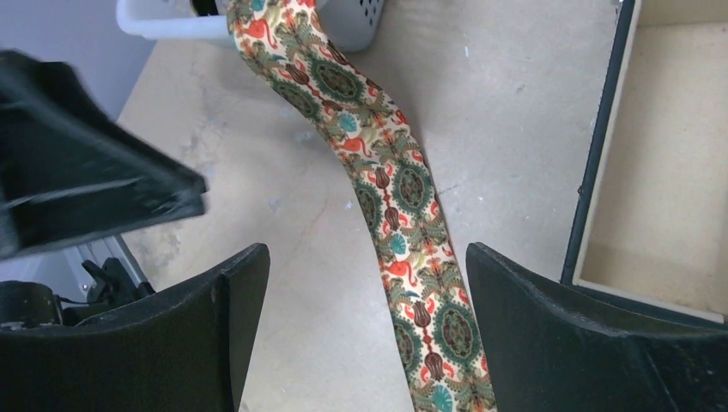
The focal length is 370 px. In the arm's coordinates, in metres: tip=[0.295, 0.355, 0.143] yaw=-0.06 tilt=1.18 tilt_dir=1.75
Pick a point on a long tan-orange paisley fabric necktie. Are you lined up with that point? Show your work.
Long tan-orange paisley fabric necktie: pixel (289, 53)
Where the gripper would land if it went straight down: (462, 269)
Offset right in the image ≈ -0.072 m
Offset up in the image ≈ 0.131 m
Image right, in the arm's axes = (cos(yaw), sin(yaw)) = (cos(-0.06), sin(-0.06)) = (0.998, -0.060)
Image up, in the arm's axes = (-sin(yaw), cos(yaw)) = (0.060, 0.998)
Move = offset right × image right + offset up × image up = -0.072 × (0.998, -0.060) + 0.131 × (0.060, 0.998) = (-0.064, 0.135) m
Goal = tip + move = (0.295, 0.355) + (-0.064, 0.135) = (0.231, 0.490) m
Length of the move = √((-0.064)² + 0.135²) = 0.149 m
Lined up (within 0.02 m)? 0.149 ≥ 0.02, so no
